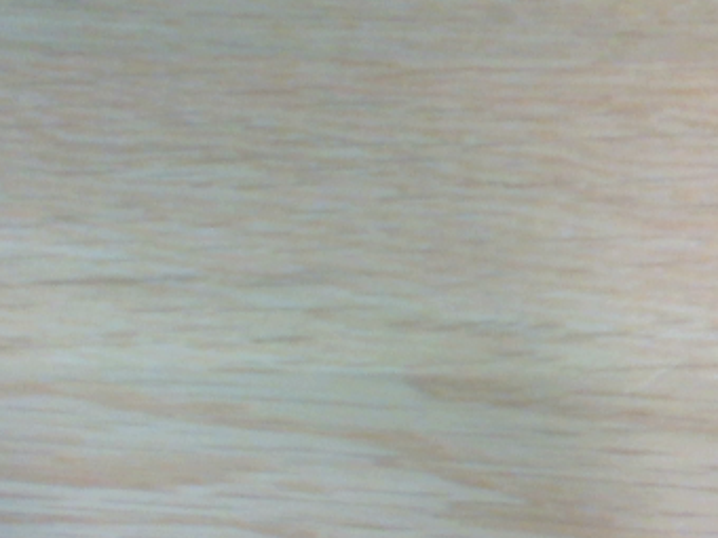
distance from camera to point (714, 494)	20.0 cm.
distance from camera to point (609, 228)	20.3 cm.
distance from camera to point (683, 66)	20.5 cm.
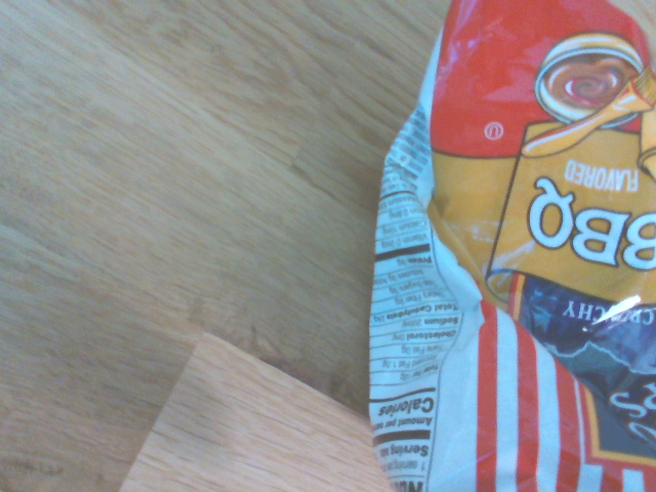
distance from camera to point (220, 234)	16.4 cm.
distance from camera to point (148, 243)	15.5 cm.
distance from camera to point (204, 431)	15.6 cm.
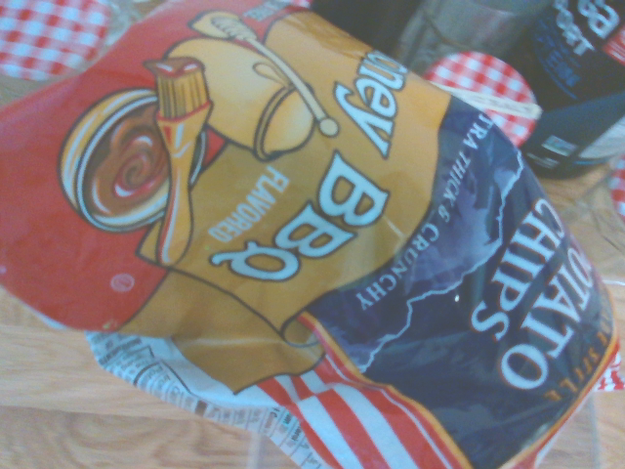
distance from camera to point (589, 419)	43.0 cm.
